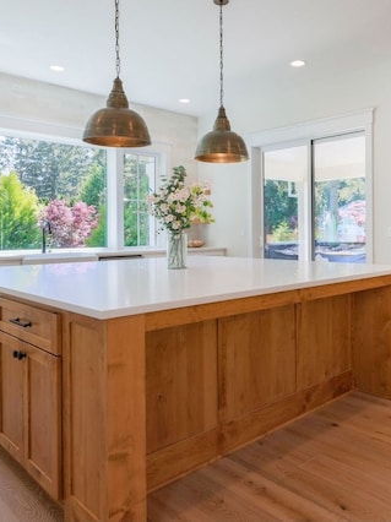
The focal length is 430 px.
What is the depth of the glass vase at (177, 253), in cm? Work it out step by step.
Opposite edges: (177, 232), (177, 269)
Real size ≈ 24.6 cm
Size in pixels = 269 - 232 = 37 px
Depth = focal length * real size / size in pixels = 430 * 24.6 / 37 = 285.9 cm
